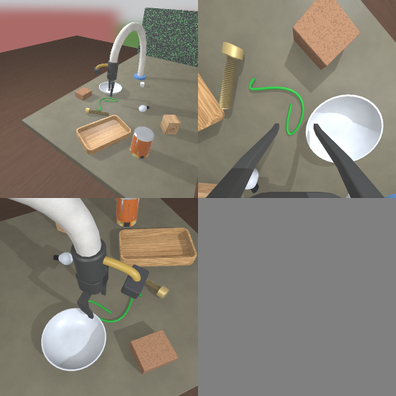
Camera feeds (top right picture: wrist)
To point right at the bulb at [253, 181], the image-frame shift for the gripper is down.
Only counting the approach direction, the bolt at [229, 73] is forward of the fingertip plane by 0.029 metres.
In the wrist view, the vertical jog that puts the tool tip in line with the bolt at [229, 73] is 0.094 metres up.
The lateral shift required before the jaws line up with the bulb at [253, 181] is 0.105 metres to the left.
